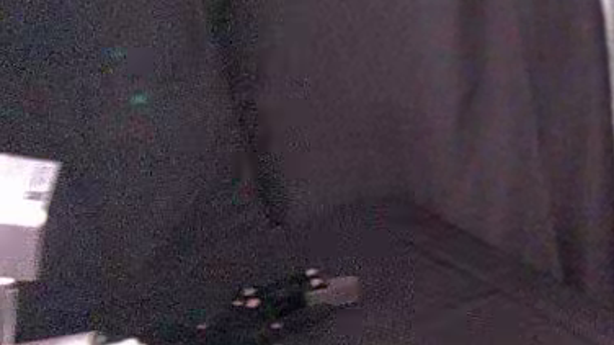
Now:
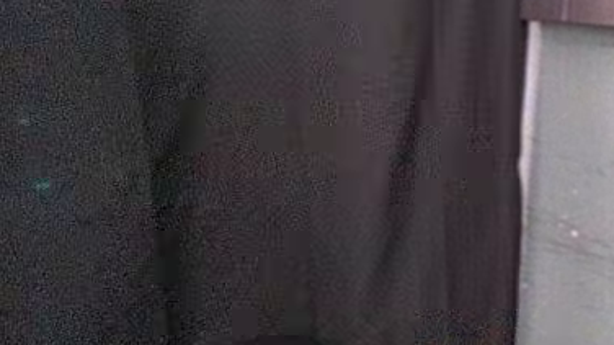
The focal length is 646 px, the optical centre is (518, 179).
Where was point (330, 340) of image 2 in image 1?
[424, 199]
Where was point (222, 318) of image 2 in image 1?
[312, 183]
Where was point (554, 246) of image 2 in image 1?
out of view
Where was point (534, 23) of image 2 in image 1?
out of view
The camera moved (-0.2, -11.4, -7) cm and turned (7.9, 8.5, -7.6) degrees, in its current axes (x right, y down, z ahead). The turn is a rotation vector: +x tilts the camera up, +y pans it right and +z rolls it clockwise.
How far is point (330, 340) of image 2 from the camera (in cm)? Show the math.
Match in image 1: (424, 199)
Lens distortion: small
Without the rotation = (424, 199) rotated by (-7.9, -8.5, 7.6) degrees = (313, 271)
Disparity in y = 271 - 340 = -69 px
Pixels from centre = 271 - 179 = 92 px
Depth = (focal length · move down - pixels from centre · move ahead) / disparity = (646 · (-11.4) - 92 · (-7)) / (-69) = (-7364.4 - (-644)) / (-69) = -6720.4 / (-69) = 97.4 cm
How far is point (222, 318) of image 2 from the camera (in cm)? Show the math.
Match in image 1: (312, 183)
Lens distortion: small
Without the rotation = (312, 183) rotated by (-7.9, -8.5, 7.6) degrees = (194, 240)
Disparity in y = 240 - 318 = -78 px
Pixels from centre = 240 - 179 = 61 px
Depth = (focal length · move down - pixels from centre · move ahead) / disparity = (646 · (-11.4) - 61 · (-7)) / (-78) = (-7364.4 - (-427)) / (-78) = -6937.4 / (-78) = 88.9 cm
